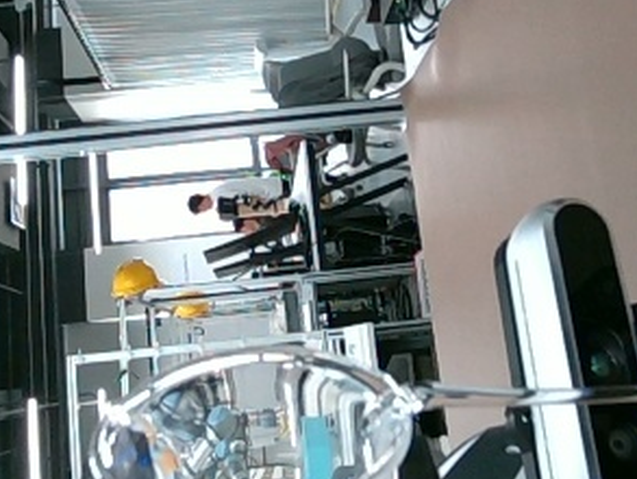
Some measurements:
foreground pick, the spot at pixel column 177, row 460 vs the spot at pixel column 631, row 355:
the spot at pixel column 177, row 460
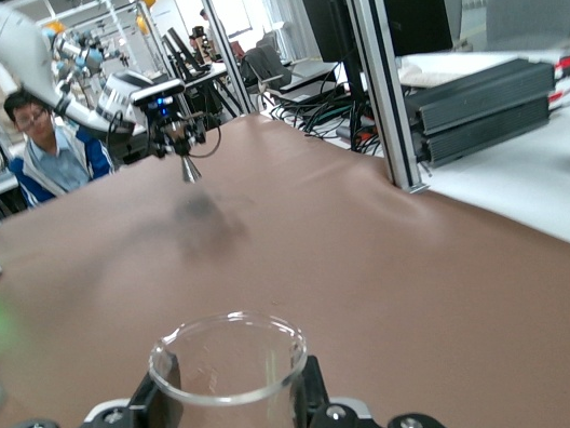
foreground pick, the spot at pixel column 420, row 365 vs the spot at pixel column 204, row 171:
the spot at pixel column 420, row 365
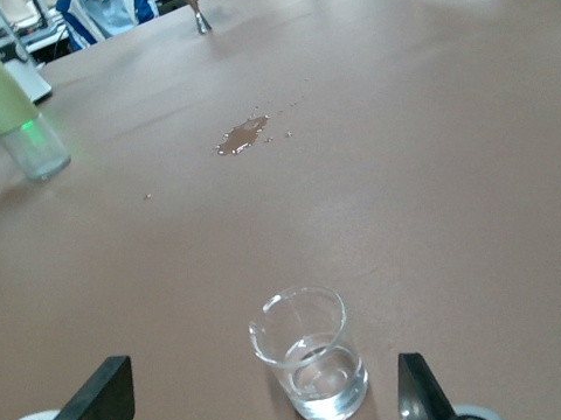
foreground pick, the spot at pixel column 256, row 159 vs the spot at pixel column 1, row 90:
the spot at pixel column 256, row 159
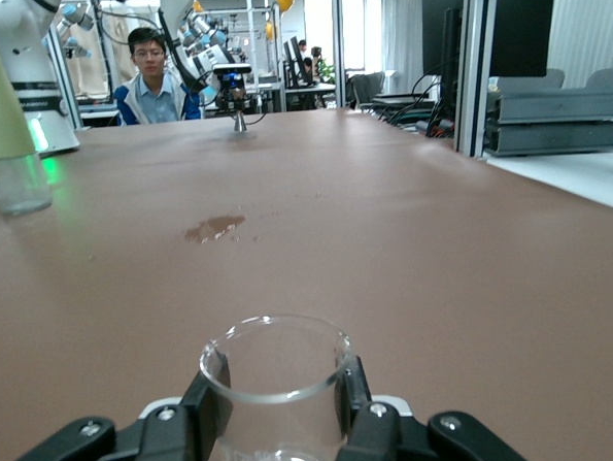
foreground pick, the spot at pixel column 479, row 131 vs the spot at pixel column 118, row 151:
the spot at pixel column 479, row 131
